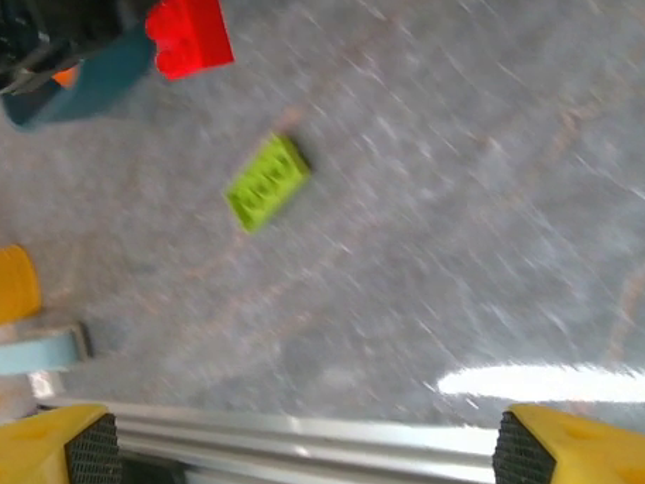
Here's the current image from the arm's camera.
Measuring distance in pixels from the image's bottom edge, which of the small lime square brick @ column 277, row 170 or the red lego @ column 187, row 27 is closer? The small lime square brick.
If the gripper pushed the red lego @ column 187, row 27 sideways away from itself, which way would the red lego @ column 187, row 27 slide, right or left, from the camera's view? Left.
